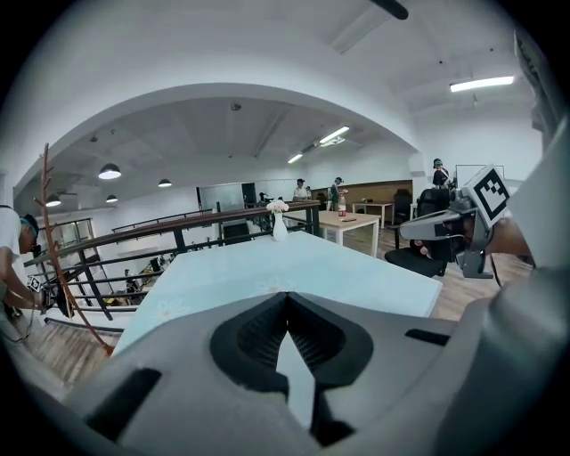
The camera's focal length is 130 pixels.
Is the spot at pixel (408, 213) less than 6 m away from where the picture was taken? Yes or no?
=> Yes
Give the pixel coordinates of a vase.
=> (280, 224)
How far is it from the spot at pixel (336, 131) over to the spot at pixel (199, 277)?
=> 4.53 m
